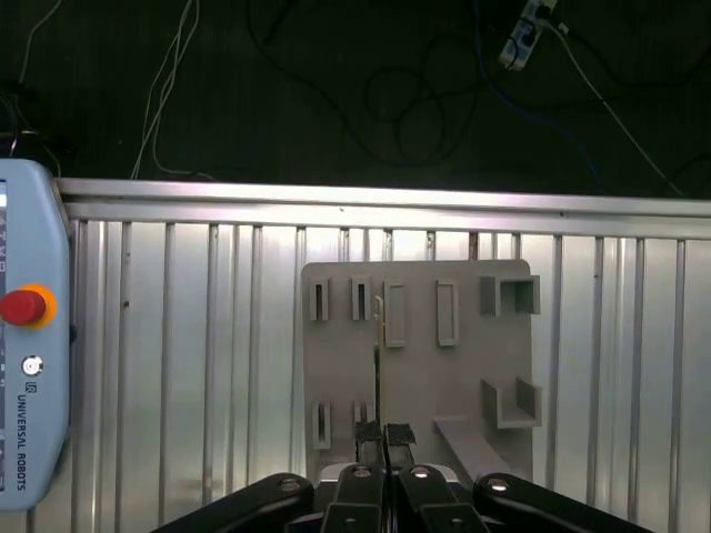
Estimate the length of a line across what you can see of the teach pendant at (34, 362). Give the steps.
Physical span ~ 28.8 cm
Endpoints: (34, 162), (34, 504)
Apparent span = 504 - 162 = 342 px
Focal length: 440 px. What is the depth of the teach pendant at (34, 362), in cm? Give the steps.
Distance = focal length * physical span / apparent span = 440 * 28.8 / 342 = 37.1 cm
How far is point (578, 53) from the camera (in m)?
1.26
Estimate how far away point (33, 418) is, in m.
0.36
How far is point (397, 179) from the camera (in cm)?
124.7
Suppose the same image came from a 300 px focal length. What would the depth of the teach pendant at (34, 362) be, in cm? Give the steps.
Distance = focal length * physical span / apparent span = 300 * 28.8 / 342 = 25.3 cm
